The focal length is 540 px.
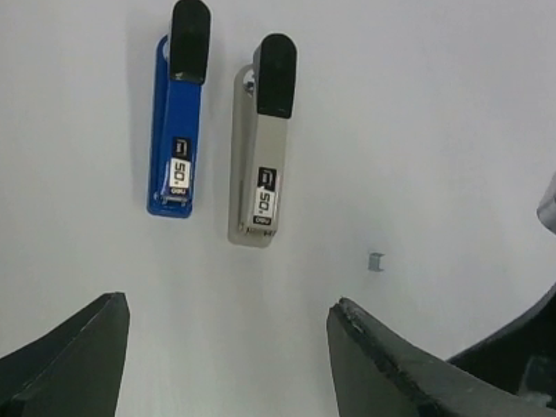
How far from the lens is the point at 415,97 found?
0.504 metres

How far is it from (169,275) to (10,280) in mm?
105

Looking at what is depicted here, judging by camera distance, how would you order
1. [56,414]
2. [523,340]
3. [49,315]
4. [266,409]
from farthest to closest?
1. [266,409]
2. [49,315]
3. [523,340]
4. [56,414]

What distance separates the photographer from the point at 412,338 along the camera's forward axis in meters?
0.421

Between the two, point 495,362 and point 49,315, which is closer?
point 495,362

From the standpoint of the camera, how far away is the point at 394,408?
0.090 meters

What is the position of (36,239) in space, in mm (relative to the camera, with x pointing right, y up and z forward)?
(-162, -21, 349)

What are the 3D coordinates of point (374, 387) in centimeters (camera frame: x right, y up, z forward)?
(1.8, -3.4, 10.3)

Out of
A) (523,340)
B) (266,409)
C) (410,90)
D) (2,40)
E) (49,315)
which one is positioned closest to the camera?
(523,340)

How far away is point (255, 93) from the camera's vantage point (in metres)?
0.396

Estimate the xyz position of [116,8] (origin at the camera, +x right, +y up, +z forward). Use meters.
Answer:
(-0.129, 0.160, 0.430)

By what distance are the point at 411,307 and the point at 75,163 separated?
277 mm

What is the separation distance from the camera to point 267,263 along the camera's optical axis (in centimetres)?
40.1

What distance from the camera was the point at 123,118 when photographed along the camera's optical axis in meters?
0.400

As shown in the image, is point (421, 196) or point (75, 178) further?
point (421, 196)

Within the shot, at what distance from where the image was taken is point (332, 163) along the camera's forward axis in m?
0.450

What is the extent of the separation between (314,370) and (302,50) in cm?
26.9

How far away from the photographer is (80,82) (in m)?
0.398

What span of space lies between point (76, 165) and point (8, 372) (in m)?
0.312

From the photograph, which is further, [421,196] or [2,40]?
[421,196]

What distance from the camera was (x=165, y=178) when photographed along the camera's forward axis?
359 mm

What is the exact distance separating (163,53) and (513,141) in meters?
0.329

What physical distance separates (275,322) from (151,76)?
21.2 cm
